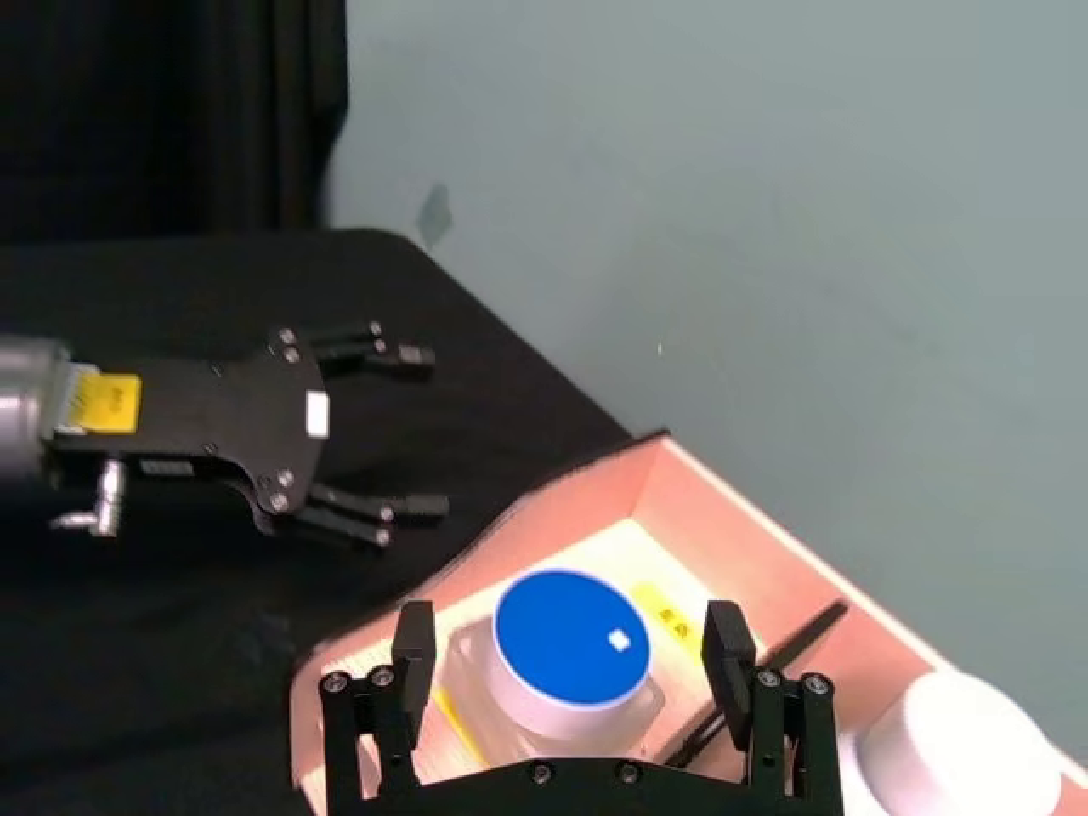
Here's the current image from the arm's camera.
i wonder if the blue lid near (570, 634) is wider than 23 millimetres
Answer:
Yep
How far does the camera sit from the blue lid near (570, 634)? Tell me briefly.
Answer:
Looks like 217 millimetres.
